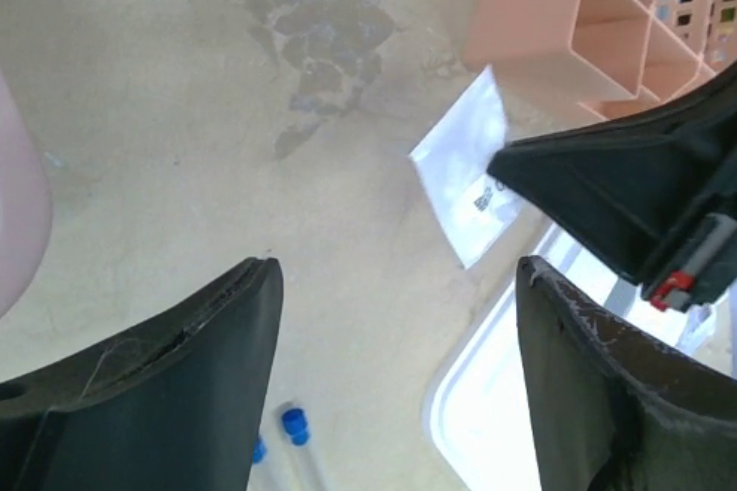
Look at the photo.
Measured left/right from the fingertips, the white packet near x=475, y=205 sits 0.027 metres right.
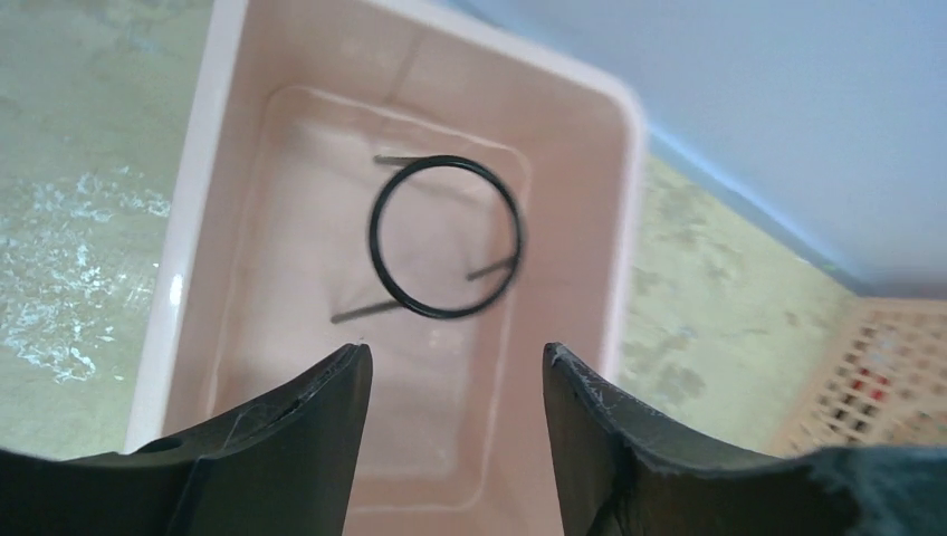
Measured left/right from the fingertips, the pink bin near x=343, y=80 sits 0.072 metres left.
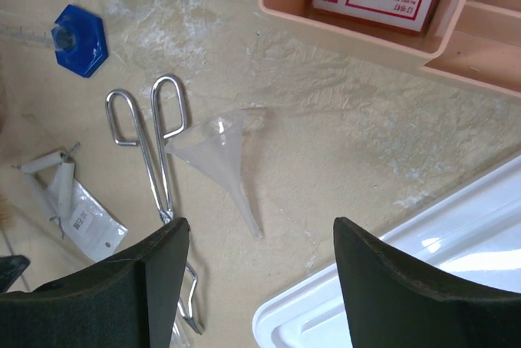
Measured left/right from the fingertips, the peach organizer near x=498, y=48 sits 0.138 metres right.
